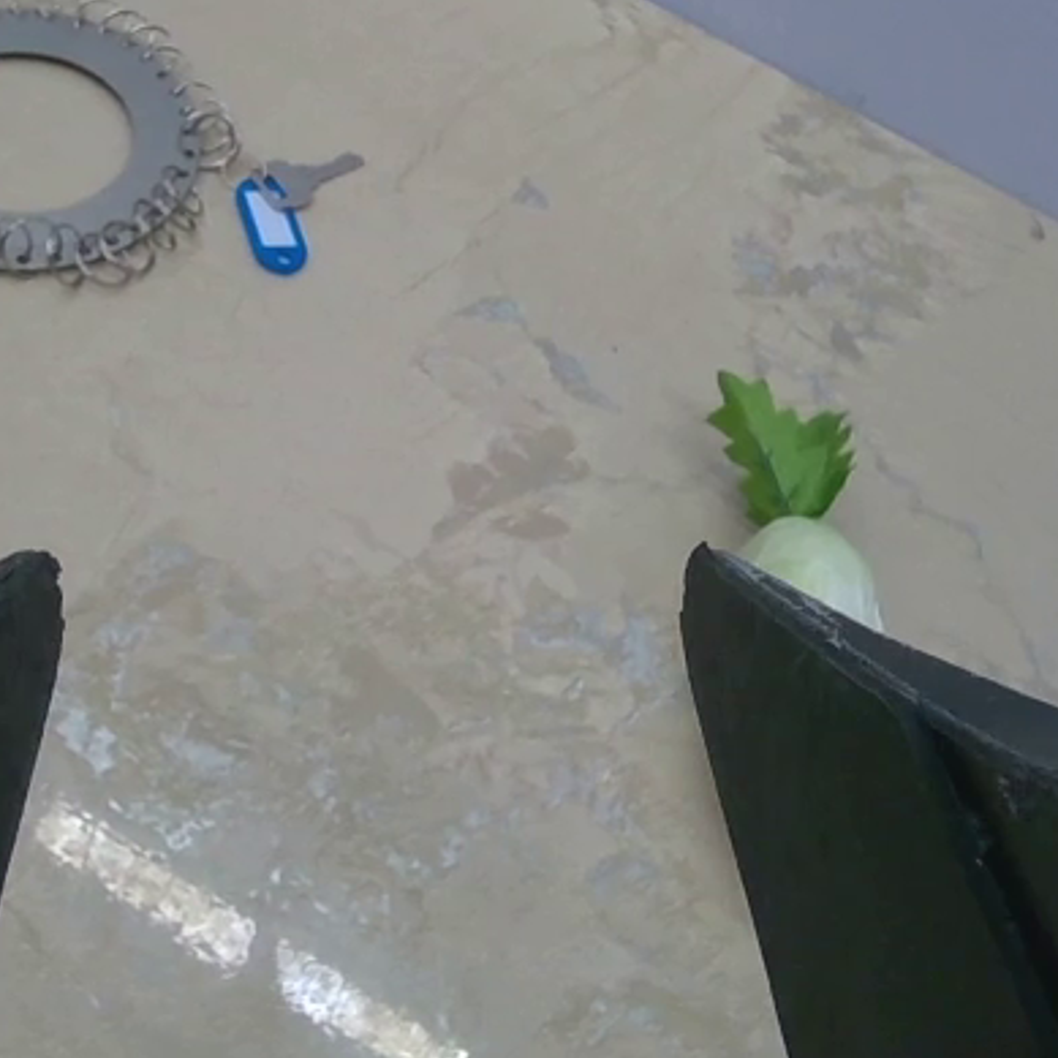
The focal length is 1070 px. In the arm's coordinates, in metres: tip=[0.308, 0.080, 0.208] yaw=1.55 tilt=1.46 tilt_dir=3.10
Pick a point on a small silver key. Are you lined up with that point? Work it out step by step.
Small silver key: pixel (297, 180)
Spot straight below the gripper: (225, 868)
Gap right in the image: about 0.008 m
Gap up in the image: about 0.269 m
Image right, in the arm's axes = (cos(yaw), sin(yaw)) = (cos(1.55), sin(1.55)) = (0.021, 1.000)
Image up, in the arm's axes = (-sin(yaw), cos(yaw)) = (-1.000, 0.021)
Move = gap right * image right + gap up * image up = 0.008 * (0.021, 1.000) + 0.269 * (-1.000, 0.021) = (-0.269, 0.014) m
Target = tip + move = (0.308, 0.080) + (-0.269, 0.014) = (0.039, 0.094) m
Length of the move = sqrt((-0.269)^2 + 0.014^2) = 0.269 m
Lined up (within 0.02 m)? 0.269 >= 0.02, so no
